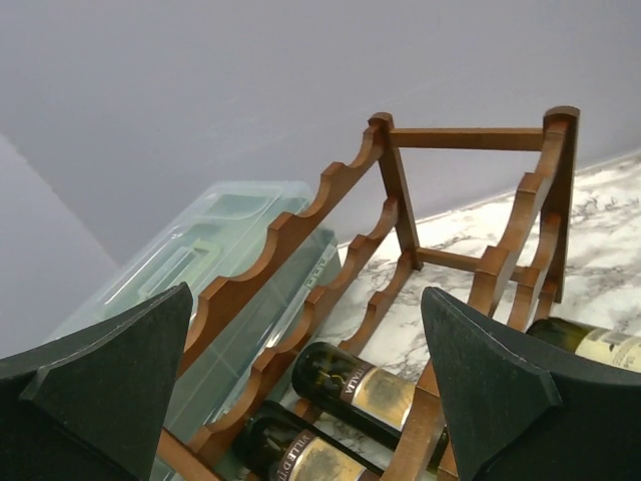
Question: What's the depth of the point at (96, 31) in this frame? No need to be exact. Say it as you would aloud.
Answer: Fifty-three centimetres.

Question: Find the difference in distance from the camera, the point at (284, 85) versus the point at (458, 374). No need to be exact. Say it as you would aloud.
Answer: Forty-eight centimetres.

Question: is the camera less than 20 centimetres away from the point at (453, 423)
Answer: Yep.

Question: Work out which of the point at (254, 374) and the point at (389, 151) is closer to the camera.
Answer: The point at (254, 374).

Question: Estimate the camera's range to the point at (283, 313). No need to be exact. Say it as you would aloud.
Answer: Fifty centimetres.

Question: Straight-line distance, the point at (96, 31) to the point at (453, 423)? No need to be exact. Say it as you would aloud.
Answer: Sixty-four centimetres.

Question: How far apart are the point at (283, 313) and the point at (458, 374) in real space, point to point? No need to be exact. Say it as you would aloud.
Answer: Forty-one centimetres.

